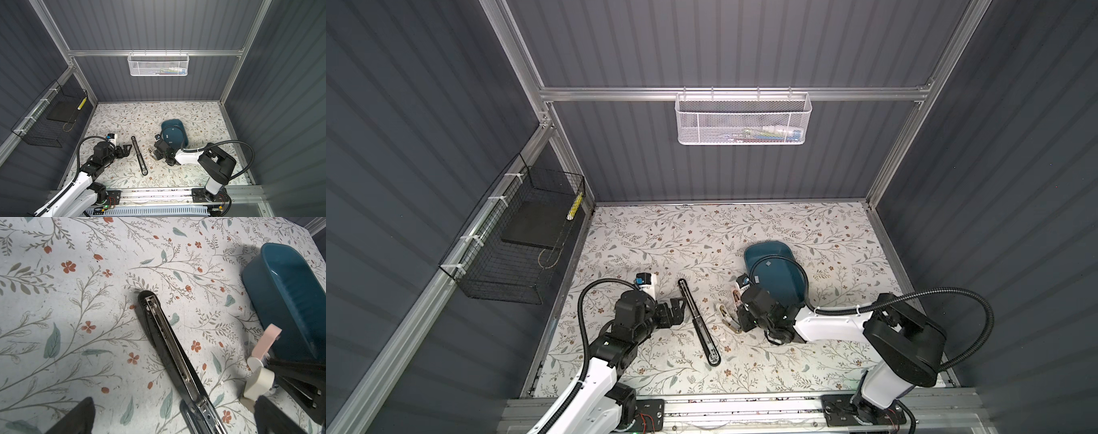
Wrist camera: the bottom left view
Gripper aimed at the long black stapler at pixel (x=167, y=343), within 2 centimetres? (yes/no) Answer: no
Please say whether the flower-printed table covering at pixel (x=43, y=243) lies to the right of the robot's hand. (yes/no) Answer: no
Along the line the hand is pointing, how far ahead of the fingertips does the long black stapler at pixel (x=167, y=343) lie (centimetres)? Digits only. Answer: 9.7
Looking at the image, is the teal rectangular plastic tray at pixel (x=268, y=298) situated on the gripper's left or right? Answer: right
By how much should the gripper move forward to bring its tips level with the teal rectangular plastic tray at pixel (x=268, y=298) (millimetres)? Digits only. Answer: 213
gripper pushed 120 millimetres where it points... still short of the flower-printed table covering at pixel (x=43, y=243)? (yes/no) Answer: yes
